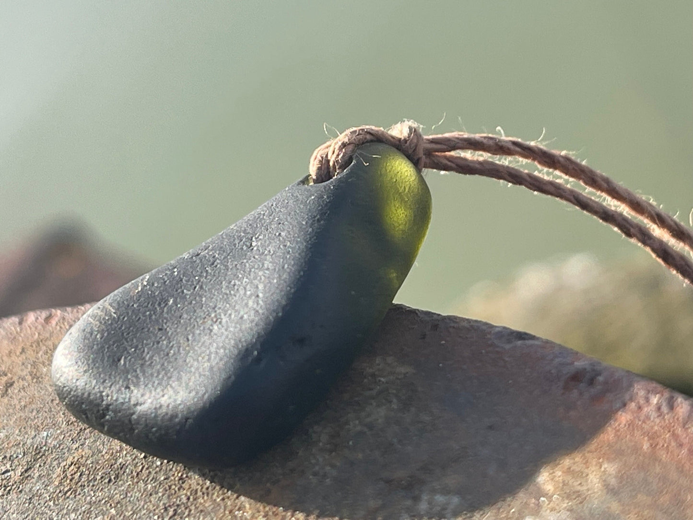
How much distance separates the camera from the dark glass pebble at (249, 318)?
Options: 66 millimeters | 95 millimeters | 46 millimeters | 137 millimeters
66 millimeters
